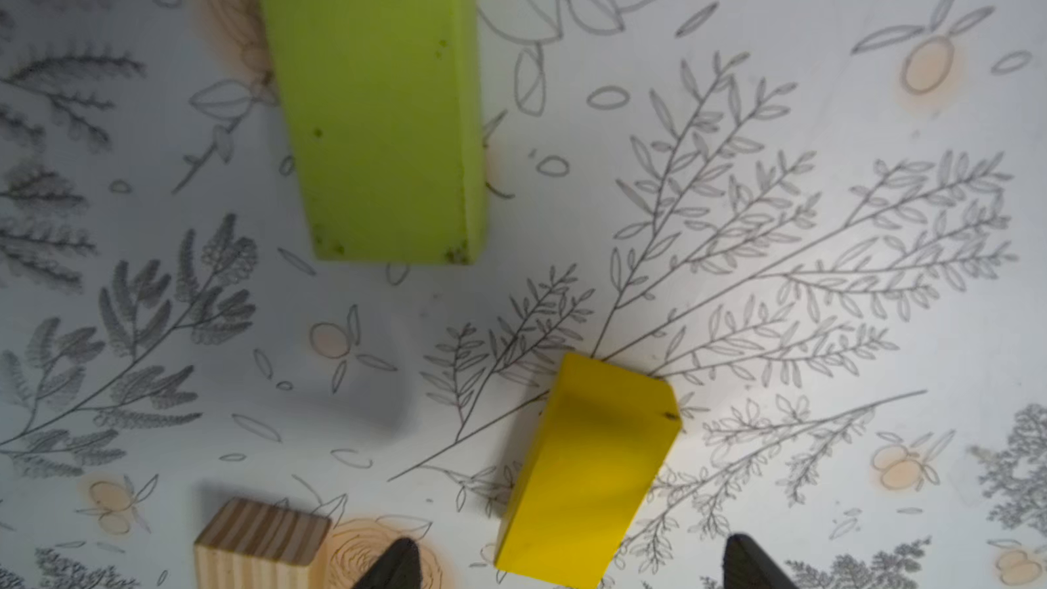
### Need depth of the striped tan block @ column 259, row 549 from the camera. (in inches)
The depth is 4.6 inches.

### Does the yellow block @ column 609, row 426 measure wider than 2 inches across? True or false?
false

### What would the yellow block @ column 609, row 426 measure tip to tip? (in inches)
Looks like 2.3 inches.

